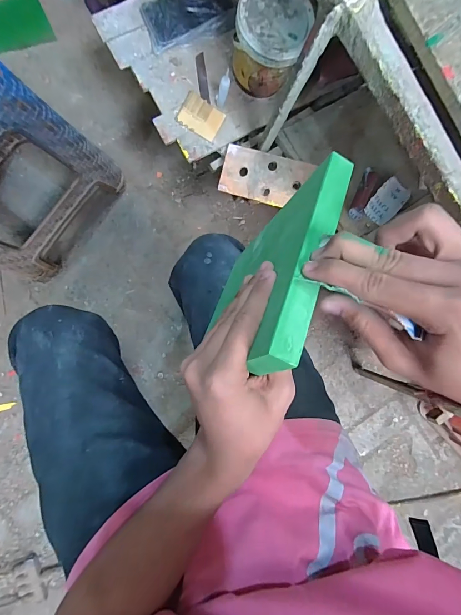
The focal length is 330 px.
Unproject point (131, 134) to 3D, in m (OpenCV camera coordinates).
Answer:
(-0.272, -0.476, 0.911)

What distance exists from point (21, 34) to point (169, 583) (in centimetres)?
117.5

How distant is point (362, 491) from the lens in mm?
356

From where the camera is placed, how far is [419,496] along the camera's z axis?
1.072 m

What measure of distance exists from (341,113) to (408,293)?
62.7 centimetres

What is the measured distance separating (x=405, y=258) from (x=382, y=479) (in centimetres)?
111.6

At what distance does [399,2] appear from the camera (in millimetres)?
353

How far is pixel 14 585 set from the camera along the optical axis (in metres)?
0.878

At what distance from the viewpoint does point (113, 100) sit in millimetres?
912

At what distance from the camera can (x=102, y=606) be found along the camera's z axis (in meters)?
0.257

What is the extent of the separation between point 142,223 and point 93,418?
0.645m

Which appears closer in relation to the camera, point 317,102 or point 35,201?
point 317,102

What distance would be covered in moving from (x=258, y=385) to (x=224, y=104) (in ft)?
2.011

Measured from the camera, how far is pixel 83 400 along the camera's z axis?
385mm

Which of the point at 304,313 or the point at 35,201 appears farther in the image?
the point at 35,201

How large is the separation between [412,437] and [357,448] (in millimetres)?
194

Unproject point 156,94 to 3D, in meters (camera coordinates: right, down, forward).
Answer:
(-0.140, -0.404, 0.626)

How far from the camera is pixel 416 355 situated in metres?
0.193

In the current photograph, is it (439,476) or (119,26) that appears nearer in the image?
(119,26)

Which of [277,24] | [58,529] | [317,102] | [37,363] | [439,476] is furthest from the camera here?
[439,476]

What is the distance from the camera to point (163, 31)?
2.016 ft

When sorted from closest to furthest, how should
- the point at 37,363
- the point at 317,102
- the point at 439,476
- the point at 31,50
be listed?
the point at 37,363
the point at 317,102
the point at 31,50
the point at 439,476

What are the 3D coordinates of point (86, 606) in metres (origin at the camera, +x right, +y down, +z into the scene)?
(-0.113, 0.235, 0.260)
